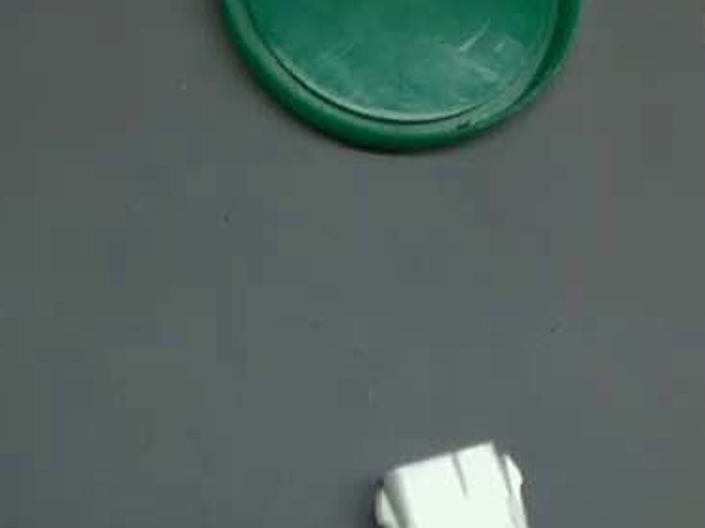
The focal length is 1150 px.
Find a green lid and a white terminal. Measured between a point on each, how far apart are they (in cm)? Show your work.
Green lid: at (400, 18), depth ≈ 27.7 cm
White terminal: at (457, 517), depth ≈ 23.9 cm
Offset across the image ≈ 11.5 cm
Depth offset = 27.7 − 23.9 = 3.8 cm
Total distance = √(offset across the image² + depth offset²) = √(11.5² + 3.8²) = 12.1 cm
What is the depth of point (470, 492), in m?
0.241
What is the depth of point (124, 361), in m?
0.249
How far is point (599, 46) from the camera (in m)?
0.288
